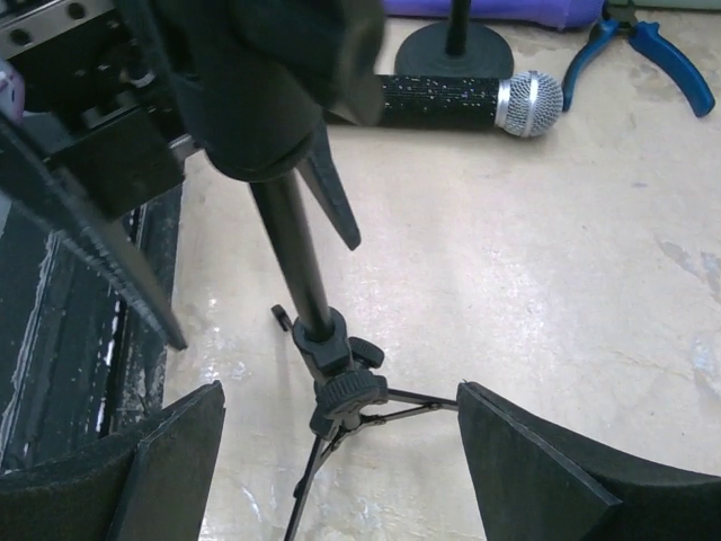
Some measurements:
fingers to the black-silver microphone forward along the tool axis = 286 mm
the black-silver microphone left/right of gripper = right
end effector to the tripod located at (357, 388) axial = 25 mm
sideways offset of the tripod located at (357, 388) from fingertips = right: 6 mm
